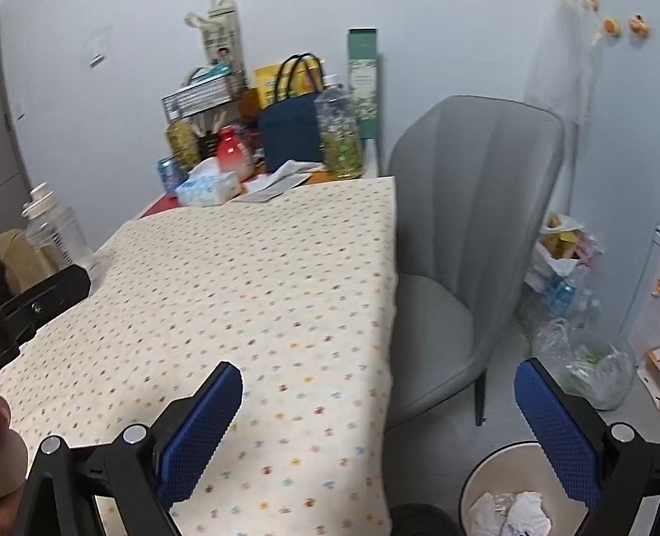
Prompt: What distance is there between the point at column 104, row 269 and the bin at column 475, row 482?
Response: ~32.8 inches.

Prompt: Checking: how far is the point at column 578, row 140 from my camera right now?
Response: ~36.4 inches.

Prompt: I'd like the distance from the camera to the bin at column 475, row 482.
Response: ~19.2 inches.

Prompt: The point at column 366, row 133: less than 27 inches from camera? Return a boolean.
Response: False

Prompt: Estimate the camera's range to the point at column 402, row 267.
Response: ~36.2 inches.

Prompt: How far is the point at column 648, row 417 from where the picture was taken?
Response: ~27.3 inches.

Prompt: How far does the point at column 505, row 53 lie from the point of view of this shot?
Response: ~33.6 inches.

